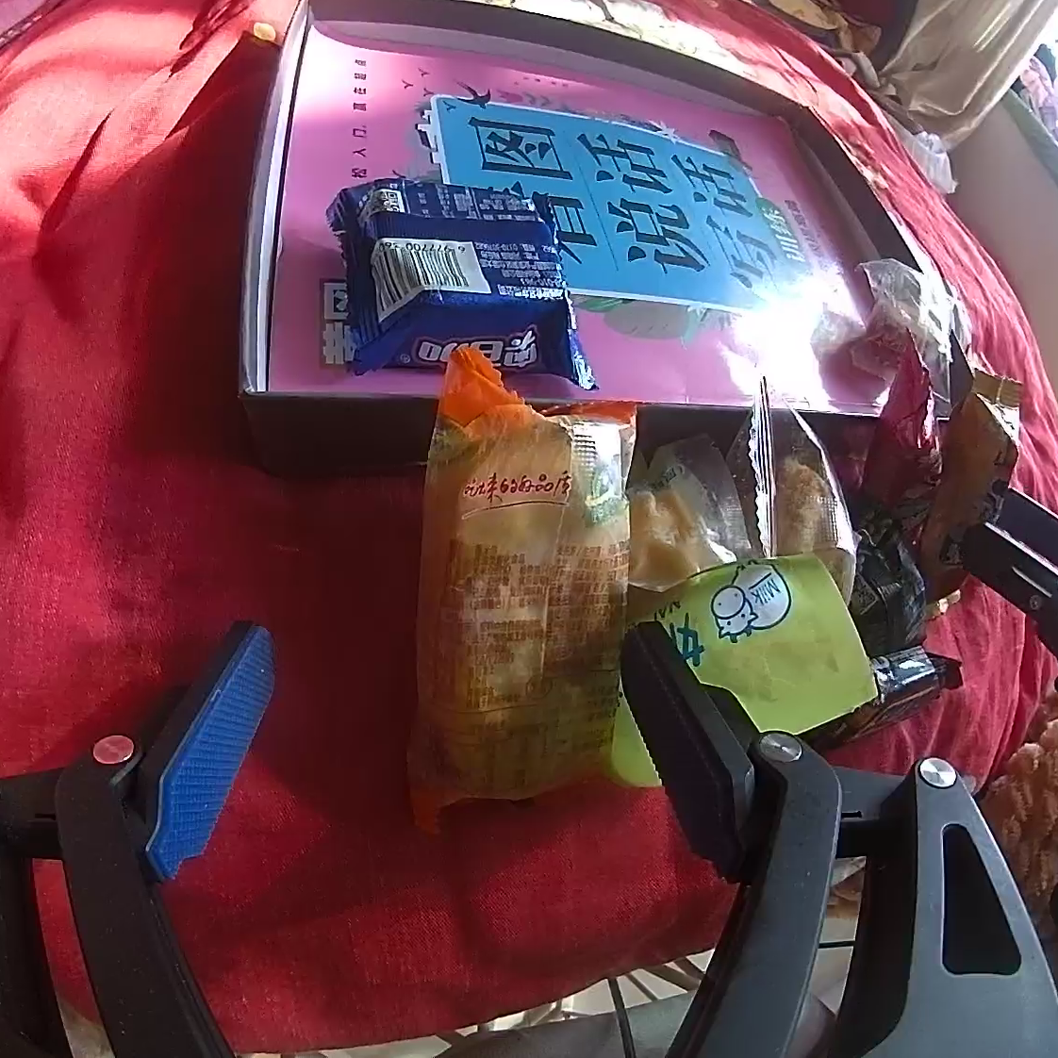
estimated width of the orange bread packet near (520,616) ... 4.3 centimeters
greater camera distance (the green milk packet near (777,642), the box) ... the box
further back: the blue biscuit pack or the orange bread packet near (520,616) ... the blue biscuit pack
